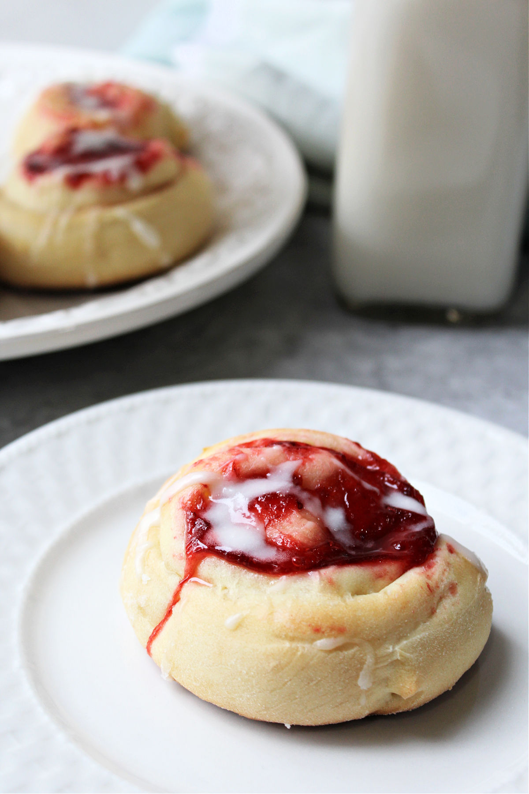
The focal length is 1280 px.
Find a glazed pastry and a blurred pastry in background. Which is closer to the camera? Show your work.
Glazed pastry: at (301, 582), depth ~ 29.9 cm
Blurred pastry in background: at (98, 114), depth ~ 55.5 cm
Compare the depths: 29.9 < 55.5
Closer: glazed pastry
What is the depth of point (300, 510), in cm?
30.9
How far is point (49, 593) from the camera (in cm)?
33.5
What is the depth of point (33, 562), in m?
0.342
